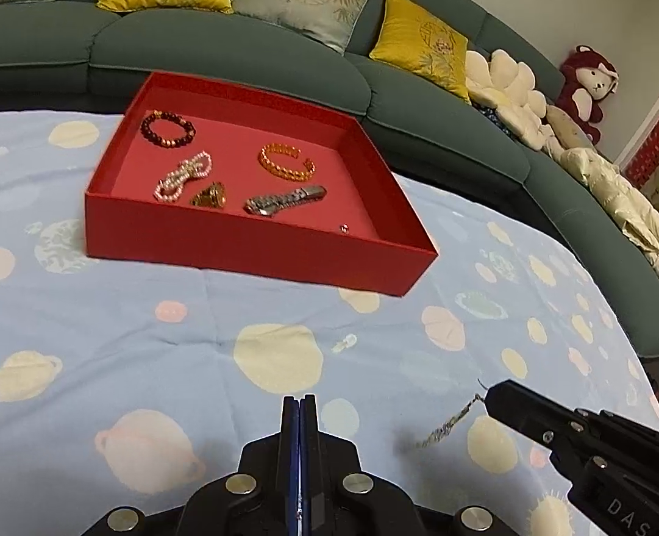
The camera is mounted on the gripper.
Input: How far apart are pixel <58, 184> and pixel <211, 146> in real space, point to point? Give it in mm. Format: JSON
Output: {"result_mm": 159}
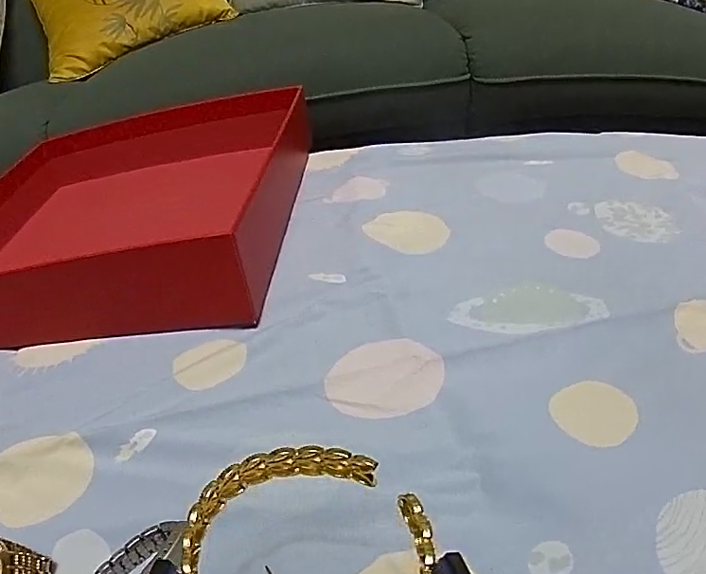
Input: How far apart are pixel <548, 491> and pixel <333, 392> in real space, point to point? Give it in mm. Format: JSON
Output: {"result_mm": 92}
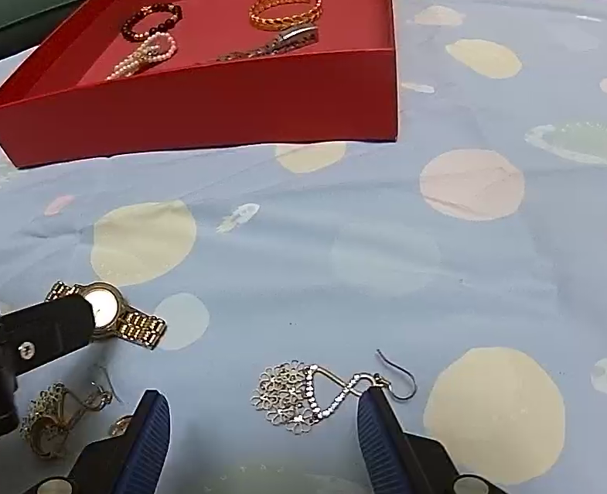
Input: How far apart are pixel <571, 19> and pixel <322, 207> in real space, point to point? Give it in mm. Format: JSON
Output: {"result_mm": 267}
